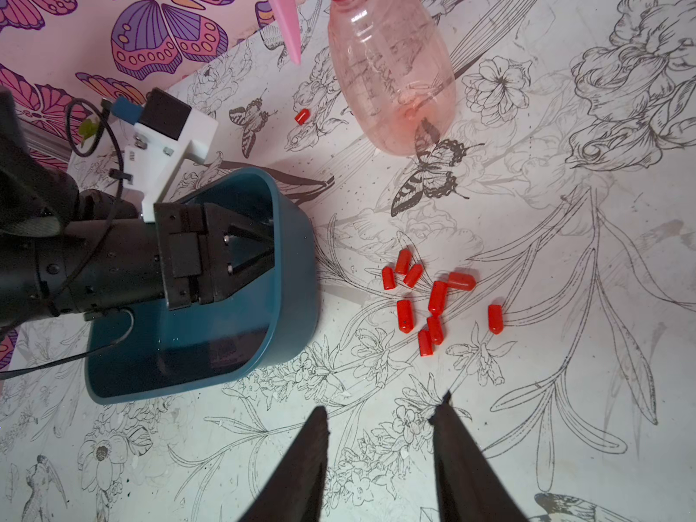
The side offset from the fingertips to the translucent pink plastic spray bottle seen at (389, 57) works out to 0.4cm to the right.
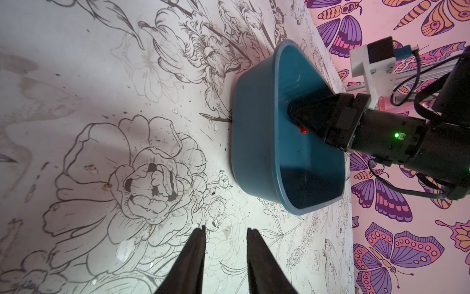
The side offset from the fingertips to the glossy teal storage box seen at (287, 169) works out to 9.8cm to the right.
